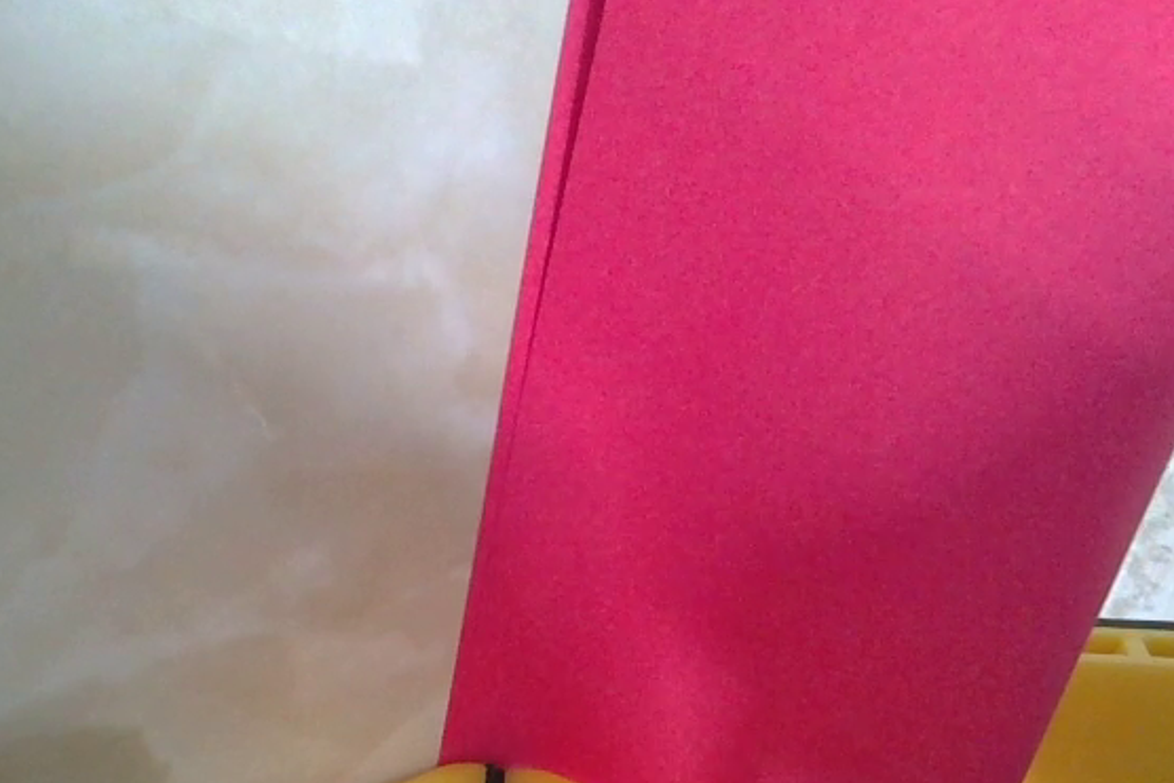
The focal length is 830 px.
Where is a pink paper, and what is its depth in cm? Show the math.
Location: (837, 427)
Opposite edges: (514, 349), (1161, 461)
Apparent span = √((1161 − 514)² + (461 − 349)²) = 657 px
Physical span ≈ 6.7 cm
Distance from the camera = focal length × physical span ÷ apparent span = 830 × 6.7 ÷ 657 = 8.5 cm
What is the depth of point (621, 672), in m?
0.092
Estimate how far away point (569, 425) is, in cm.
8.2
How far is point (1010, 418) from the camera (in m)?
0.083
